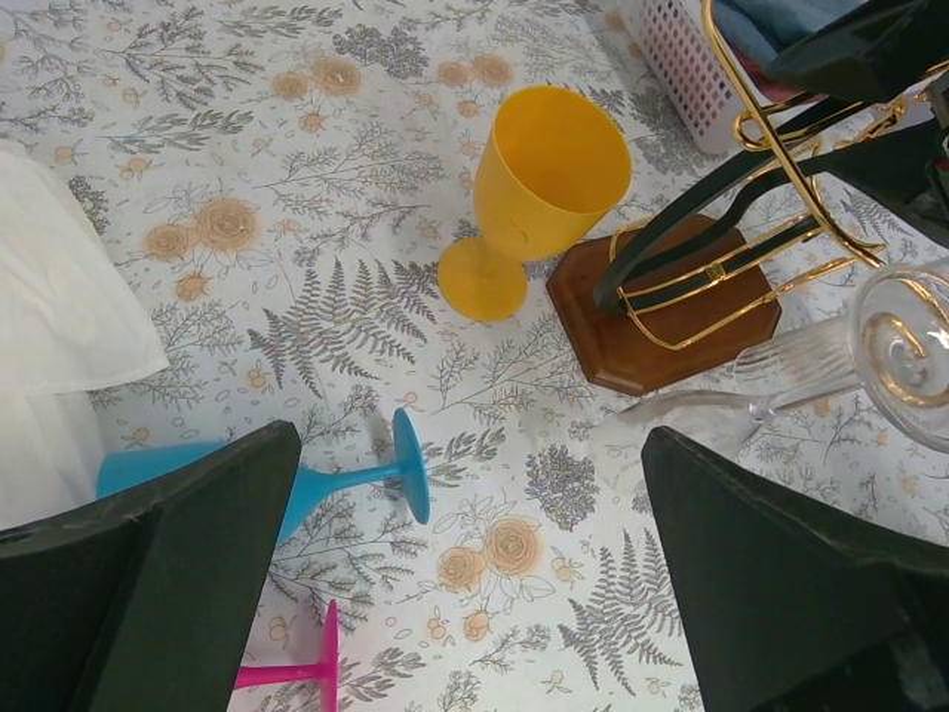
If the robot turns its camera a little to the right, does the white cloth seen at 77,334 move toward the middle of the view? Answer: no
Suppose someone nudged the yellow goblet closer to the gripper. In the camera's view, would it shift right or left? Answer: left
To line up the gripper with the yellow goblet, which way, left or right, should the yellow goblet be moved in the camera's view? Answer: left
